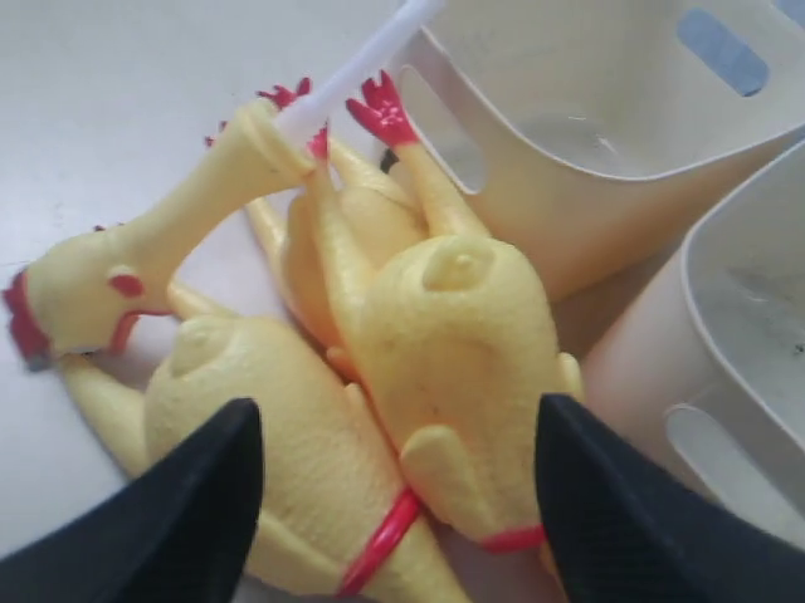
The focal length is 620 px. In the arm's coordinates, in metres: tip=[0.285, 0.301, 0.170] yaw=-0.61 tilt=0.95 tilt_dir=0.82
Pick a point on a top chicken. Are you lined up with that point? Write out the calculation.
Top chicken: at (458, 325)
Where the gripper would land if it went straight down: (317, 559)
Offset right in the image ≈ 0.039 m
Offset up in the image ≈ 0.069 m
Image right, in the arm's axes = (cos(yaw), sin(yaw)) = (cos(-0.61), sin(-0.61)) = (0.820, -0.573)
Image up, in the arm's axes = (-sin(yaw), cos(yaw)) = (0.573, 0.820)
Move = offset right × image right + offset up × image up = 0.039 × (0.820, -0.573) + 0.069 × (0.573, 0.820) = (0.072, 0.034) m
New position = tip + move = (0.285, 0.301) + (0.072, 0.034) = (0.357, 0.335) m
Distance to move = √(0.072² + 0.034²) = 0.080 m
Lined up (within 0.02 m)? 0.080 ≥ 0.02, so no
